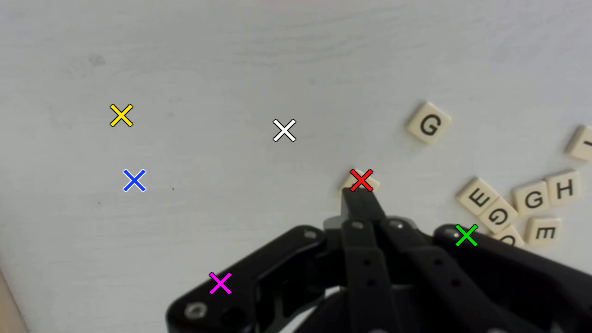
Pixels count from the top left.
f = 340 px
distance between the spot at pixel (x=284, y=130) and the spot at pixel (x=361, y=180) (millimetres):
55
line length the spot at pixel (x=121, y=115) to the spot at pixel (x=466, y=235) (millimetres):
178
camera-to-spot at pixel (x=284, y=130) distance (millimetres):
191
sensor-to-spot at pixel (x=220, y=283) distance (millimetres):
95
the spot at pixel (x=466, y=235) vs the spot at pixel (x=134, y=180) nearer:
spot at pixel (x=466, y=235)
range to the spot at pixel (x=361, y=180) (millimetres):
201
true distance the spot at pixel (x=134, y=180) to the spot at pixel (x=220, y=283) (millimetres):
130
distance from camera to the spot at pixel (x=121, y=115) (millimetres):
186
